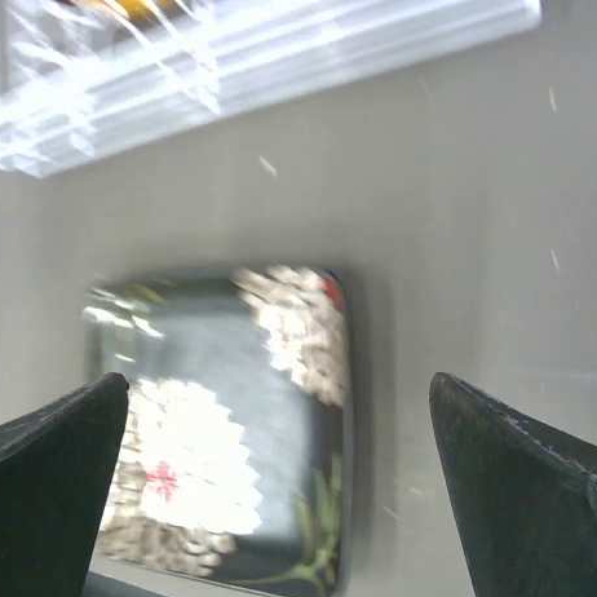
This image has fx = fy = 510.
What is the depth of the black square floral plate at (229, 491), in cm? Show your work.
True size ≈ 19.3 cm
Edge pixels: (212, 272), (229, 585)
Apparent size = √((229 - 212)² + (585 - 272)²) = 313 px
Depth = focal length × true size / apparent size = 510 × 19.3 / 313 = 31.4 cm
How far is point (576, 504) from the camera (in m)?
0.076
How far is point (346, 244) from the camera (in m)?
0.312
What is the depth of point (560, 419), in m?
0.261
